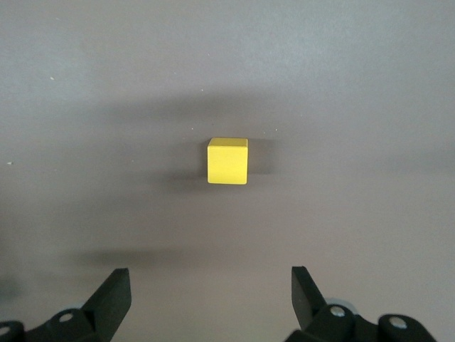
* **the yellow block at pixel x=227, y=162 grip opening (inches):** 2
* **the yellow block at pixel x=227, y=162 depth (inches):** 14
